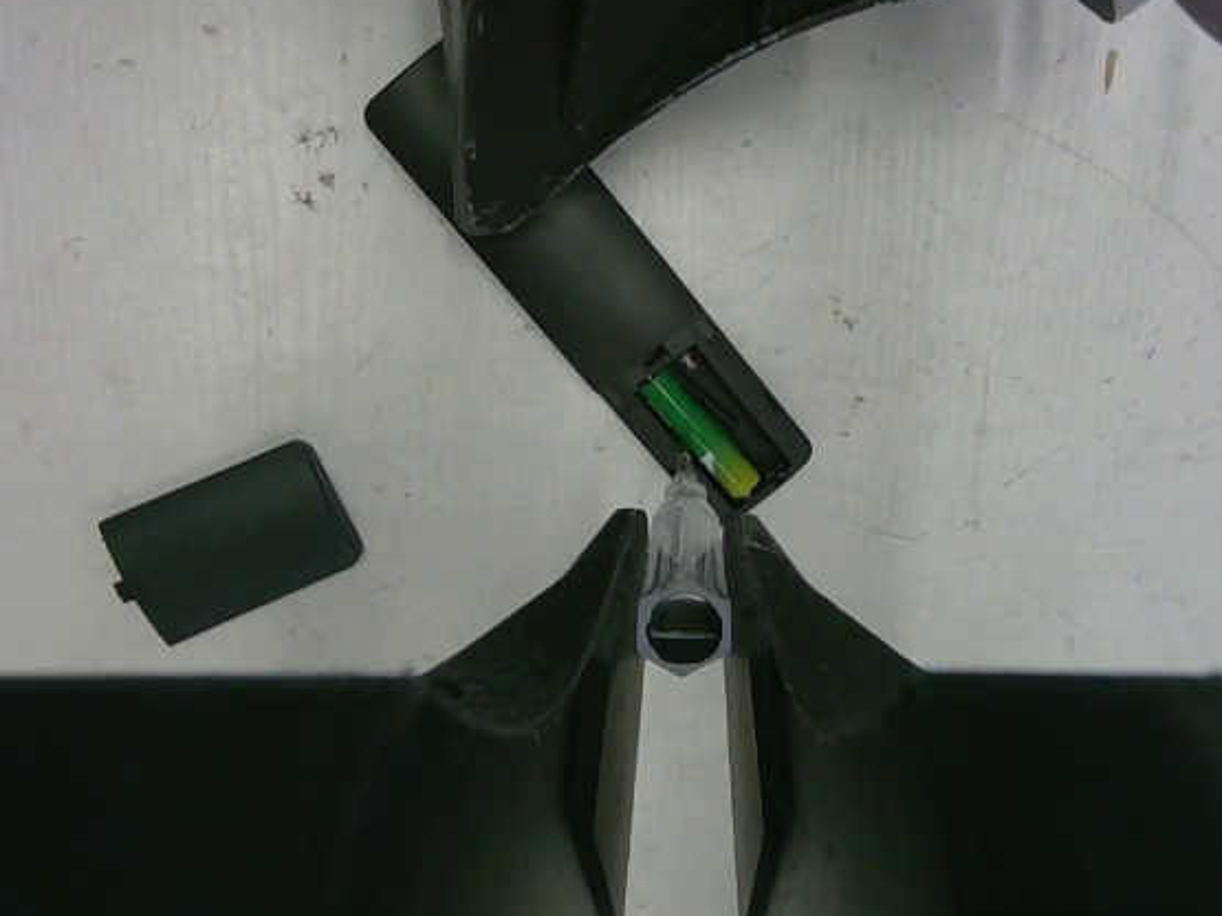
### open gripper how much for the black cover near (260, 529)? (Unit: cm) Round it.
4

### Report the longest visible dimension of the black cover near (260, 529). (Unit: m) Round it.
0.06

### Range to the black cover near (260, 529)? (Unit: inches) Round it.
9

